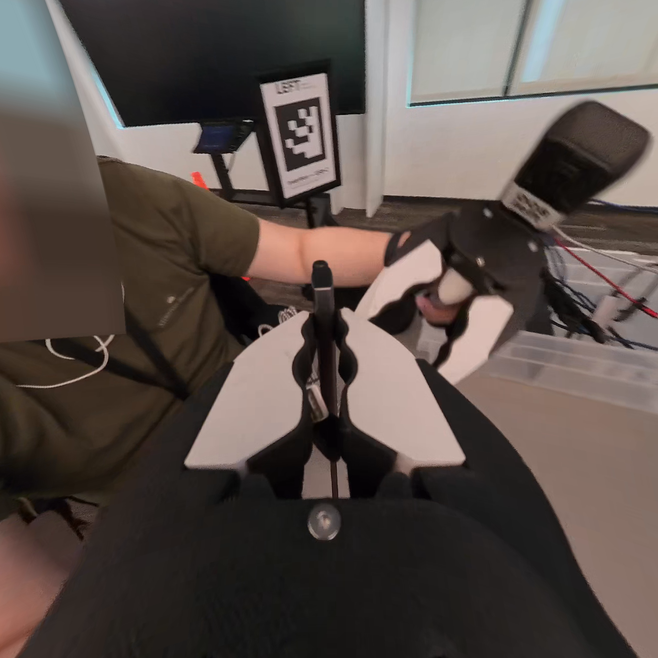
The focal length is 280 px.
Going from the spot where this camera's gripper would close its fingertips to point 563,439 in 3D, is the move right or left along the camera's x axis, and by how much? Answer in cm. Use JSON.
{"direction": "right", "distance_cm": 27.4}

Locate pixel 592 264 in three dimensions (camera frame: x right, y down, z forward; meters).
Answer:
(0.400, -0.098, 0.419)

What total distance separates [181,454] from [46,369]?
335 mm

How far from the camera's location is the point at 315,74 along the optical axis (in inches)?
28.20

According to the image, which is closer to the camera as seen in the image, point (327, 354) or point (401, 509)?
point (401, 509)

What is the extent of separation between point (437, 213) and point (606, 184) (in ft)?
8.81

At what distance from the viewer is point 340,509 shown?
0.05 metres

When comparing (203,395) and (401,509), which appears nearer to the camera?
(401,509)

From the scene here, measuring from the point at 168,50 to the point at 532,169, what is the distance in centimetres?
195.4

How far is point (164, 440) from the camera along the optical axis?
0.226 ft

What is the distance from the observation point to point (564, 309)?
330 mm

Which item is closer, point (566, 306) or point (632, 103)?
point (566, 306)

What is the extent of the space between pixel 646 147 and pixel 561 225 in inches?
105.26

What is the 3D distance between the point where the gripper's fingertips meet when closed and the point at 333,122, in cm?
89.6

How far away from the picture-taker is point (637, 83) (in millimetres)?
1798

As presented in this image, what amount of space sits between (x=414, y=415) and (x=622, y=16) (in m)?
3.04

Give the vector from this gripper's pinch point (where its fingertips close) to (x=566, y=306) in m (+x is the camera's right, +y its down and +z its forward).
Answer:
(0.286, -0.020, 0.186)

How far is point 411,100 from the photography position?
90.20 inches

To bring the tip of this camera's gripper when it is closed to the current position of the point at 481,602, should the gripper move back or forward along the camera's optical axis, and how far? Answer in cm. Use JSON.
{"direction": "back", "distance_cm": 10.4}

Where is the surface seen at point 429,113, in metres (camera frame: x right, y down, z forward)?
(0.823, -1.762, 2.258)

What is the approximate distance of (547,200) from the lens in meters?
0.17

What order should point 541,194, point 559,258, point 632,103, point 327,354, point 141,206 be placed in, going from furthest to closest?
point 632,103
point 559,258
point 141,206
point 541,194
point 327,354

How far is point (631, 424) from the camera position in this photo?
1.066 feet

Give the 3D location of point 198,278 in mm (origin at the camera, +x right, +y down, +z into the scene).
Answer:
(-199, -76, 420)

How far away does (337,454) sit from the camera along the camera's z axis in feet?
0.51

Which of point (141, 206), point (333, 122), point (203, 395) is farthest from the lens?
point (333, 122)

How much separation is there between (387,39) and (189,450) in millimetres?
3013
